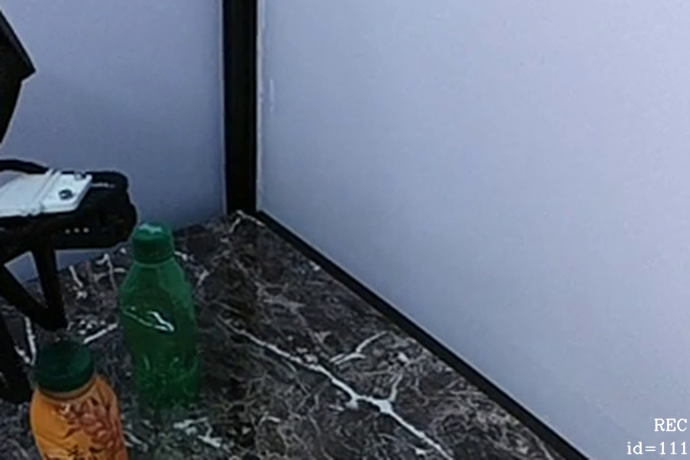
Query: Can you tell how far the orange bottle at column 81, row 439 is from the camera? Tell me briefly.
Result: About 44.6 centimeters from the camera.
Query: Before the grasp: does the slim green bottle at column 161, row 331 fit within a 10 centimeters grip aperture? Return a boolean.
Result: True
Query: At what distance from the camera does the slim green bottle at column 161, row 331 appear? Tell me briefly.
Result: Estimated at 51.5 centimeters.
